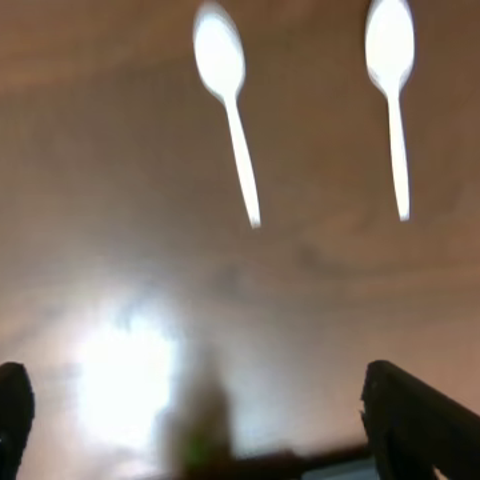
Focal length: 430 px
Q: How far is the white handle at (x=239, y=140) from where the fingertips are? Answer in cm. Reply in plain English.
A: I estimate 28.6 cm.
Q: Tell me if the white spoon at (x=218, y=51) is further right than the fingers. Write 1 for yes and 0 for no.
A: 1
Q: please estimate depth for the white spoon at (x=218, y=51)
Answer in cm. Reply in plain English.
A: Roughly 34.2 cm from the viewpoint.
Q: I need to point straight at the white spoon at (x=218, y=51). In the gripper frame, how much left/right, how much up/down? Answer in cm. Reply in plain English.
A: It's 2.0 cm right and 6.4 cm up.
